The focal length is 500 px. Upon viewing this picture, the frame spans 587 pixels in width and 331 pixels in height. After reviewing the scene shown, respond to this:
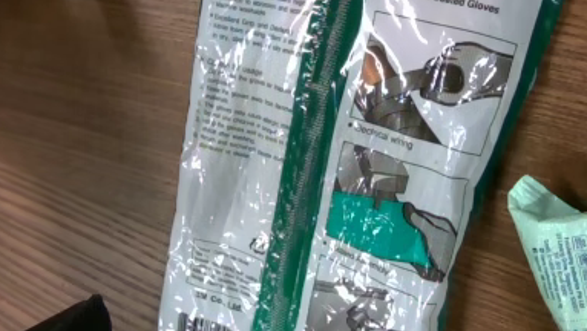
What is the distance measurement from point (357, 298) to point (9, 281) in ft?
0.79

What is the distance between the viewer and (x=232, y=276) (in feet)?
0.74

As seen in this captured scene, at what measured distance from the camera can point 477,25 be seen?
0.506ft

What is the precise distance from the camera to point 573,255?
14.1cm

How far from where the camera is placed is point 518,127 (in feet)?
0.55

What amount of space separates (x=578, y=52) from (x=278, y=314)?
0.508 ft

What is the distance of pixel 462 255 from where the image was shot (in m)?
0.19

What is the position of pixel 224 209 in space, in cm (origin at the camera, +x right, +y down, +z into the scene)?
(-2.9, 1.9, 22.0)

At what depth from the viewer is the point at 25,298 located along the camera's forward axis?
1.062 feet

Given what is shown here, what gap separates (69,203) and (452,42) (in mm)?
226

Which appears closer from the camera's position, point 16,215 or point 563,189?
point 563,189

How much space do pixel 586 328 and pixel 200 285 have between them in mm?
158

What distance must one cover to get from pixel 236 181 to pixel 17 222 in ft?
0.56

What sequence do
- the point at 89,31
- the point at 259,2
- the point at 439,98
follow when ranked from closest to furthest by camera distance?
the point at 439,98
the point at 259,2
the point at 89,31

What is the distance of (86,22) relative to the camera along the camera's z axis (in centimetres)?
25.5

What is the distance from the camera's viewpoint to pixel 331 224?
192 millimetres

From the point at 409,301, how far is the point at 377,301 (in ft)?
0.04

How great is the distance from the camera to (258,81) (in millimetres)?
201

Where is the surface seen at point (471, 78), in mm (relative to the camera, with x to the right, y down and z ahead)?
(59, -29, 158)

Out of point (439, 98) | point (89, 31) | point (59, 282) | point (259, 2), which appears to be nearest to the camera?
point (439, 98)

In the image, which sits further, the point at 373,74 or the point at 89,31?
the point at 89,31

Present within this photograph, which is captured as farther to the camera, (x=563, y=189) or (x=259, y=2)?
(x=259, y=2)

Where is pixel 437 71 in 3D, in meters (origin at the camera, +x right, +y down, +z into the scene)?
(0.049, -0.032, 0.162)
